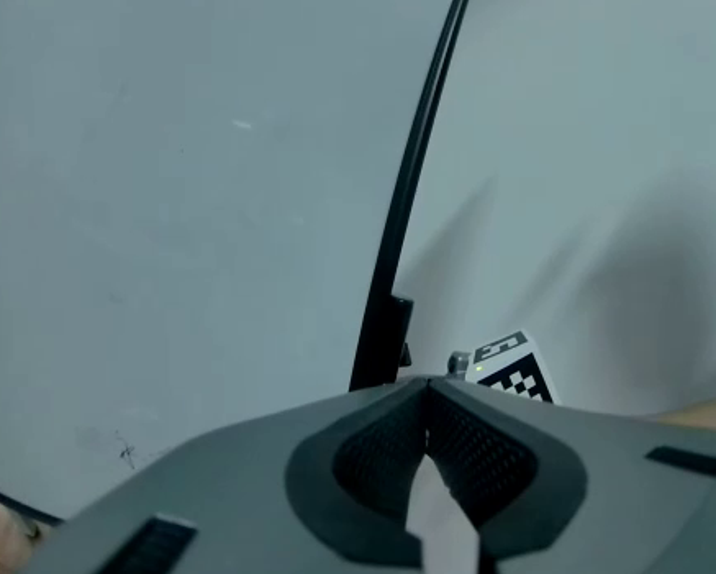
Question: the depth at pixel [528, 64]?
Answer: Approx. 0.423 m

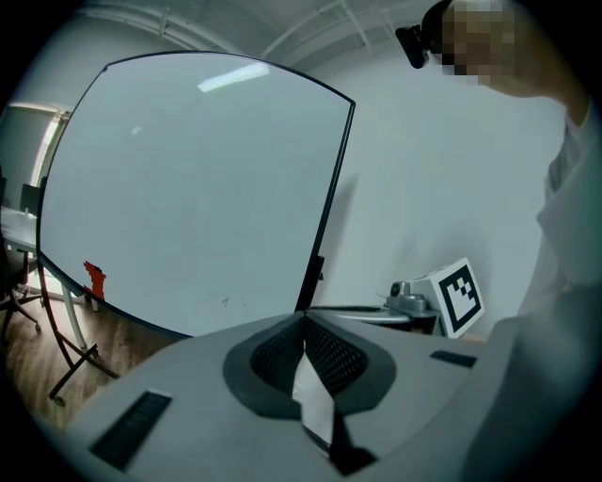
Question: the depth at pixel [354, 179]?
Answer: Approx. 0.630 m

